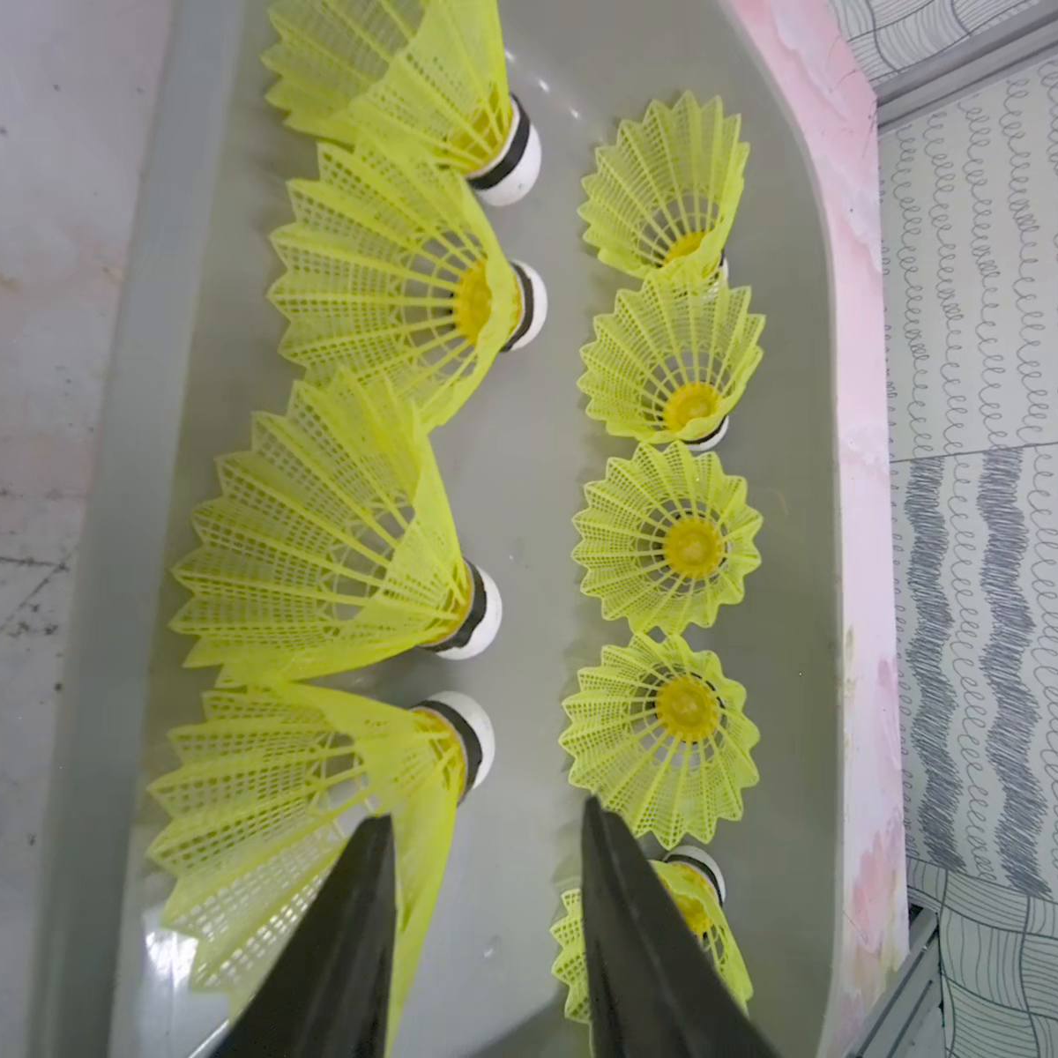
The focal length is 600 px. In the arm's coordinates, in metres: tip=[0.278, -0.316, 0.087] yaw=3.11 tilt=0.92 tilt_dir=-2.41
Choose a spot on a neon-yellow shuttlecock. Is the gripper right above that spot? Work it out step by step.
Neon-yellow shuttlecock: at (664, 189)
Where the gripper would land: (318, 770)
Gap right in the picture ≈ 0.130 m
Gap up in the picture ≈ 0.184 m
Picture right, in the arm's axes = (cos(yaw), sin(yaw)) = (cos(3.11), sin(3.11)) = (-1.000, 0.032)
Picture up, in the arm's axes = (-sin(yaw), cos(yaw)) = (-0.032, -1.000)
Move = gap right × picture right + gap up × picture up = 0.130 × (-1.000, 0.032) + 0.184 × (-0.032, -1.000) = (-0.136, -0.180) m
Goal = tip + move = (0.278, -0.316) + (-0.136, -0.180) = (0.142, -0.496) m
Length of the move = √((-0.136)² + (-0.180)²) = 0.226 m
Lined up (within 0.02 m)? 0.226 ≥ 0.02, so no
